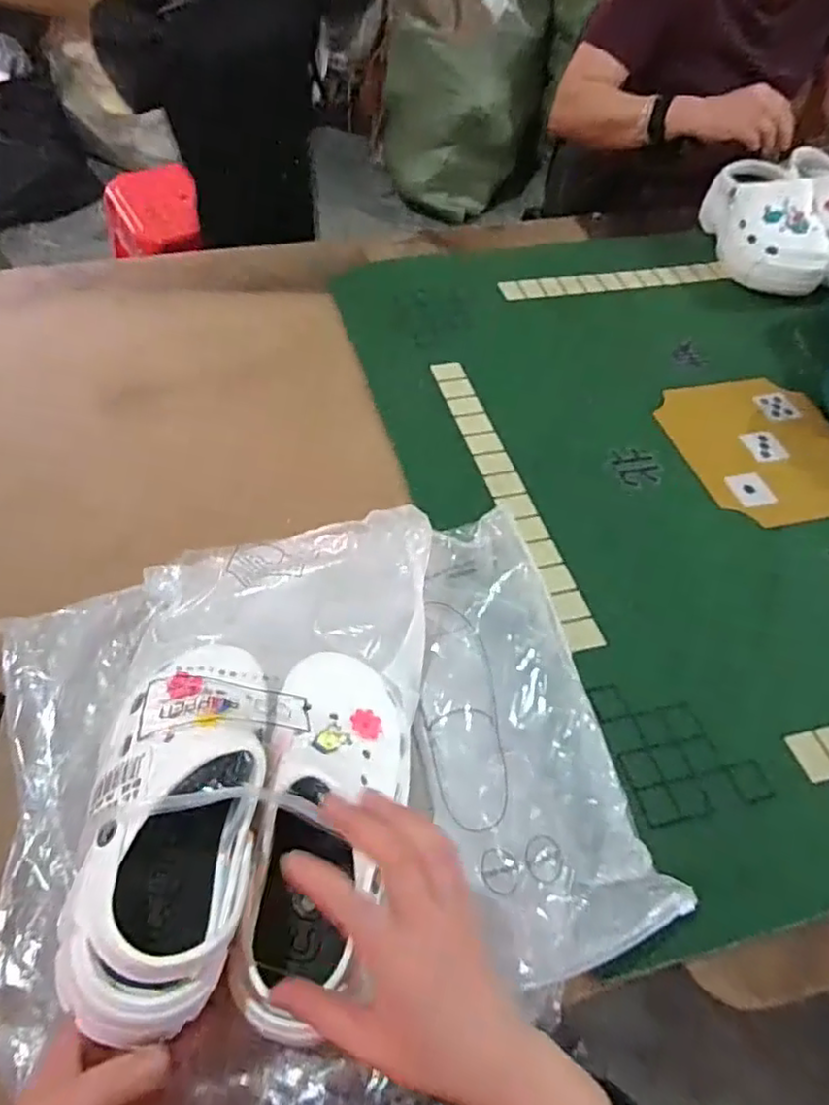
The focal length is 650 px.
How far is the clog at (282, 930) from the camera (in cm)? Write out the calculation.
Edge pixels: (359, 658), (287, 1046)
True size ≈ 26.3 cm
Apparent size = √((359 - 287)² + (1046 - 658)²) = 395 px
Depth = focal length × true size / apparent size = 650 × 26.3 / 395 = 43.3 cm
